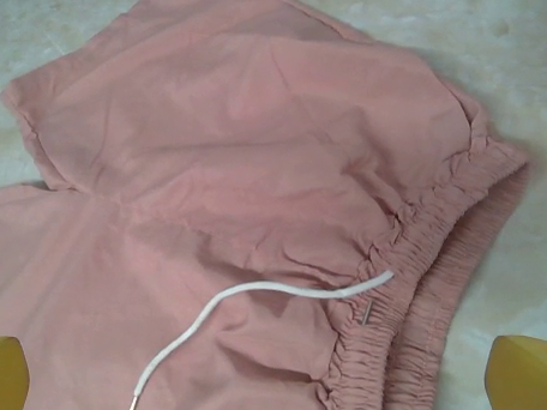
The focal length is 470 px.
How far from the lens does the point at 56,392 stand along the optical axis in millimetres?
362

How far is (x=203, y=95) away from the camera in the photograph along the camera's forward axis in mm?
479

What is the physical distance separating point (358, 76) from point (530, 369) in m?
0.364

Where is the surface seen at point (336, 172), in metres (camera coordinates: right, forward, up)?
(0.047, 0.356, 0.025)

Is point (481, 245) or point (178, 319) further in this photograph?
point (178, 319)

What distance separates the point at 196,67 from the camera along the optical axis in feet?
1.649

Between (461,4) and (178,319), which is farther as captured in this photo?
(461,4)

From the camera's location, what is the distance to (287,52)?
45.3cm

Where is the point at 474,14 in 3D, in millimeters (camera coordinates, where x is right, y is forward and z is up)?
(188, 437, 178)

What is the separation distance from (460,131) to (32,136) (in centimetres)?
44.1

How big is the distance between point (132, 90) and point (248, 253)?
0.843 feet

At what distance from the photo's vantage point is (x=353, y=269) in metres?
0.341

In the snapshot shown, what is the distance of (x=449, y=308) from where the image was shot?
0.316 meters

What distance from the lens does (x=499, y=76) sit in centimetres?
39.7

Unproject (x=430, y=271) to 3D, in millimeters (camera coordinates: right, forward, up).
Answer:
(105, 324, -45)

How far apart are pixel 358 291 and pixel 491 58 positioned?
0.243 m

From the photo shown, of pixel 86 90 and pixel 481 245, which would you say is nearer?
pixel 481 245

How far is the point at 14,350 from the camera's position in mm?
90

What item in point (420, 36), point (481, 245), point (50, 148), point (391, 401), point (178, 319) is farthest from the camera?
point (50, 148)

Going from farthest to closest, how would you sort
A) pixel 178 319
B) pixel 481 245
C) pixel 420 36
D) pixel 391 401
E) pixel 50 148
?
pixel 50 148
pixel 420 36
pixel 178 319
pixel 481 245
pixel 391 401

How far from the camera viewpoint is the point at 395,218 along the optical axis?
1.116 feet

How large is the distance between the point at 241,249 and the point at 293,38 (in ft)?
0.719

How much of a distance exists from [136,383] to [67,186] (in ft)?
0.717
